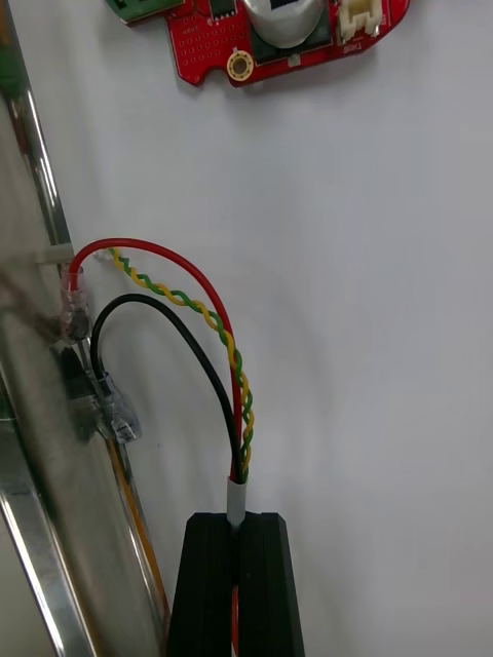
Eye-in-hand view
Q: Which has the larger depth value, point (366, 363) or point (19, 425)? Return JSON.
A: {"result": "point (366, 363)"}
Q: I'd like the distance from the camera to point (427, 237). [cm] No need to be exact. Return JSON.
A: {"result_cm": 11}
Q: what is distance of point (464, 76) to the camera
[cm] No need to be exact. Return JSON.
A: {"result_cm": 10}
